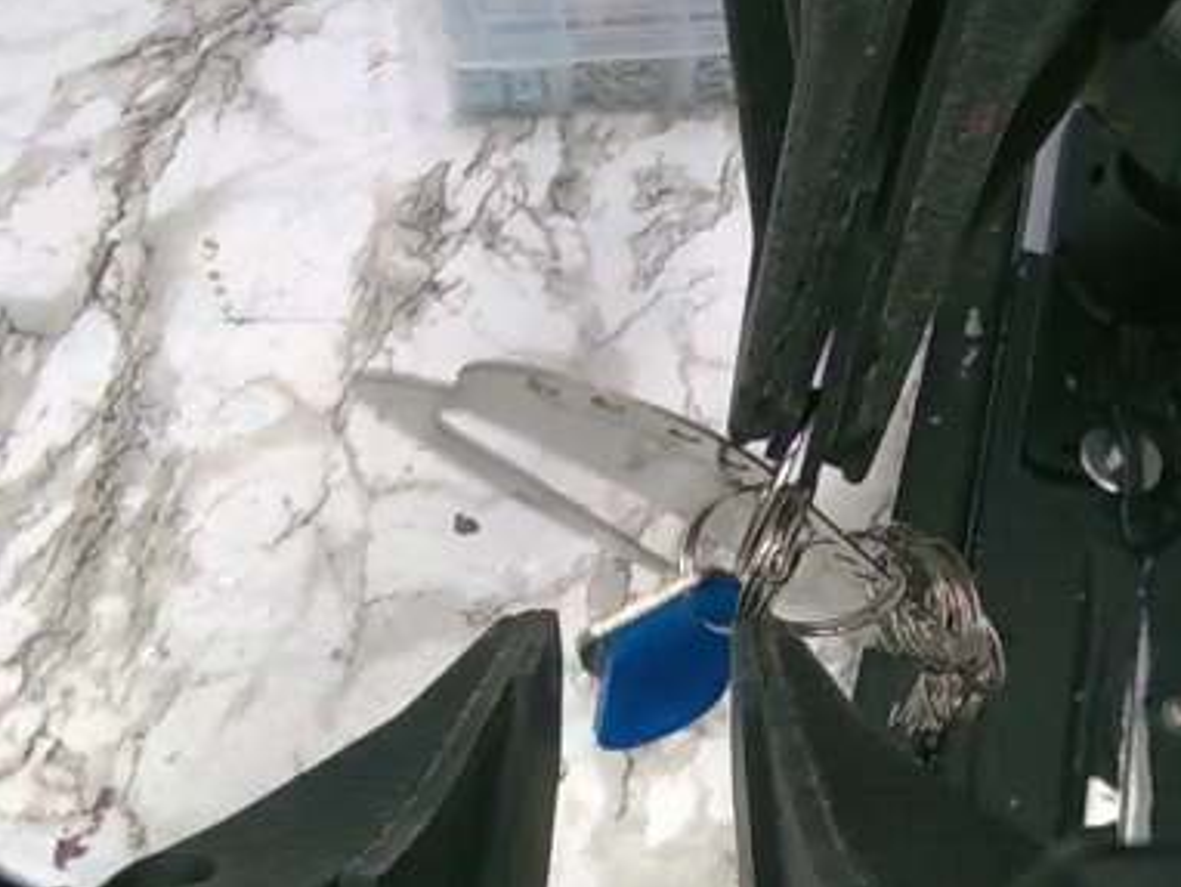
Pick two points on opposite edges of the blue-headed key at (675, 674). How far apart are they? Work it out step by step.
Real size ≈ 1.9 cm
Endpoints: (638, 604), (699, 719)
Size in the image = √((699 − 638)² + (719 − 604)²) = 130 px
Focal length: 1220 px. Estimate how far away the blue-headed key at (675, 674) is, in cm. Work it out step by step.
Distance = focal length × real size ÷ size in the image = 1220 × 1.9 ÷ 130 = 17.8 cm
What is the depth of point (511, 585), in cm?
40.1
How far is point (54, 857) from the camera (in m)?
0.343
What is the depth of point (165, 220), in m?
0.465
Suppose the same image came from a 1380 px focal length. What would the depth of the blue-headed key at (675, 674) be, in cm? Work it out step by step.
Distance = focal length × real size ÷ size in the image = 1380 × 1.9 ÷ 130 = 20.2 cm
